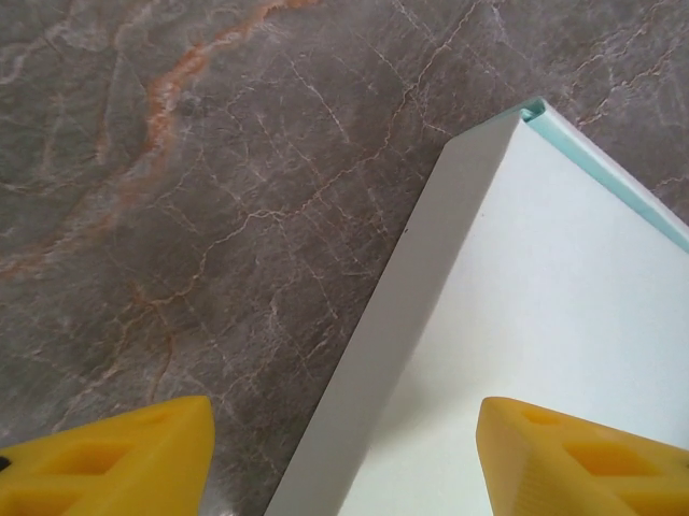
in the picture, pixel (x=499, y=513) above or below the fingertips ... below
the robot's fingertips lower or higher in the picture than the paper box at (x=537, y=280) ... lower
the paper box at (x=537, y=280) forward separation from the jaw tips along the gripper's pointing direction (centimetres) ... 4
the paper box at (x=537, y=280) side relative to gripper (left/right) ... right
